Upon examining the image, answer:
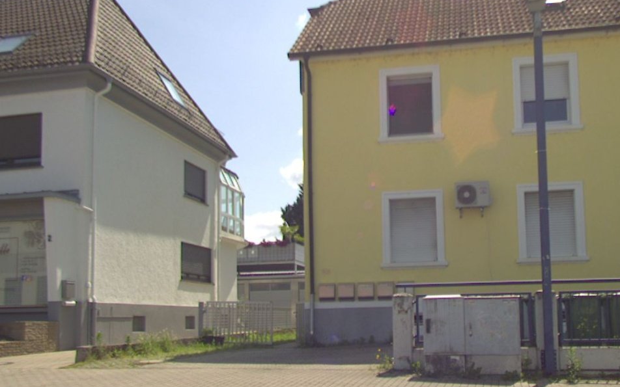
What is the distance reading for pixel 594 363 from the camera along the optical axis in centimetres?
897

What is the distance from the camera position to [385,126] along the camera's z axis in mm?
16170

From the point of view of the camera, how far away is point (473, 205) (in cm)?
1481

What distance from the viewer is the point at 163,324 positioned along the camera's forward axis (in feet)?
70.3

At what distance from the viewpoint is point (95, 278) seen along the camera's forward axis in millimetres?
18128

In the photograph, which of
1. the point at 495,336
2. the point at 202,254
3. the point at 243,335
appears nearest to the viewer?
the point at 495,336

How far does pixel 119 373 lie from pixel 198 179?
1527 centimetres

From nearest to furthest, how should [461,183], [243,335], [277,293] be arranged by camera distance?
[461,183] → [243,335] → [277,293]

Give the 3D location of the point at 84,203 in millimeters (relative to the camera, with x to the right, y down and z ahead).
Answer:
(-6056, 283, 18030)

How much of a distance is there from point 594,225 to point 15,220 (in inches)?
573

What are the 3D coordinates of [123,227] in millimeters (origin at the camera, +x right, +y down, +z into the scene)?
(-5529, 1018, 19679)

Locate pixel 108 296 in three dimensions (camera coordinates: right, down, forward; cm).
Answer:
(-571, 288, 1868)

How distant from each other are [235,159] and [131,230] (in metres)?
8.01

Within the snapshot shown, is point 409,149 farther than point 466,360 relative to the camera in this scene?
Yes

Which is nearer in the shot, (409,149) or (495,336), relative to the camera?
(495,336)

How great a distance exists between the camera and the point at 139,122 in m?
21.2

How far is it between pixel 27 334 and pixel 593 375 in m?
12.6

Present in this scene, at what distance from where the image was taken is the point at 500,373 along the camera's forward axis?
8.97 m

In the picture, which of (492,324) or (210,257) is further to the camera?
(210,257)

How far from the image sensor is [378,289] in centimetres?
1535

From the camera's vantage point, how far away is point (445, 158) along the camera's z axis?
15.7m

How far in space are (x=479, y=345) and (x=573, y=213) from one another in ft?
23.2

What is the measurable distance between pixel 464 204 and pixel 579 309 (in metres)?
5.37
